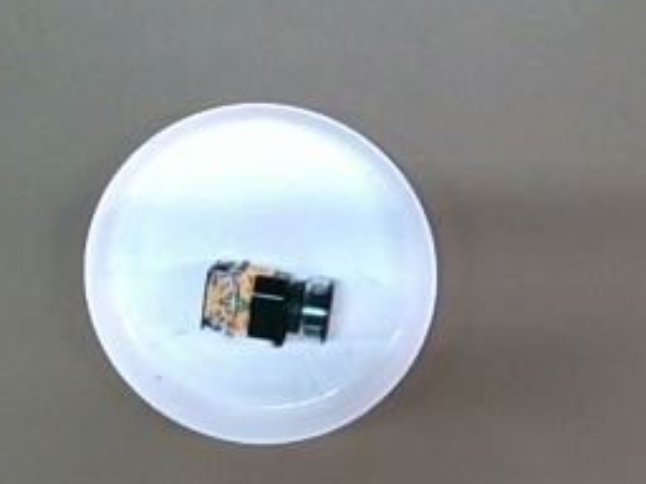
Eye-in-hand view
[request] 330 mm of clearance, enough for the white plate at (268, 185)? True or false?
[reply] True
